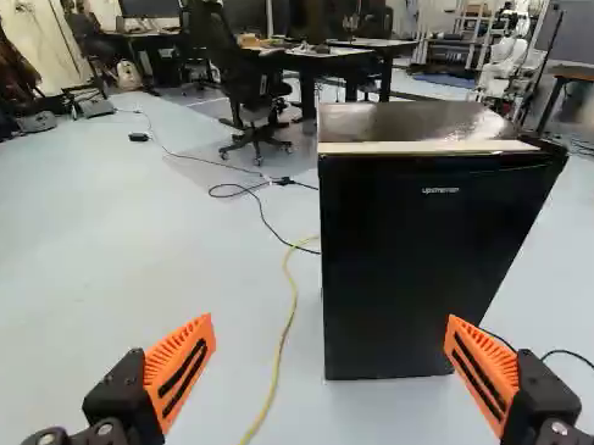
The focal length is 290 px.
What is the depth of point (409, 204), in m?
0.578
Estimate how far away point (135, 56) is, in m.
4.615
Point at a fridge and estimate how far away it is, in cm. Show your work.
Position in the image: (434, 250)
Edge pixels: (320, 242), (525, 236)
Size in the image = sqrt((525 - 320)**2 + (242 - 236)**2) = 205 px
Real size ~ 45.2 cm
Distance from the camera = focal length * real size / size in the image = 290 * 45.2 / 205 = 63.9 cm
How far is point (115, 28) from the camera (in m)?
4.553
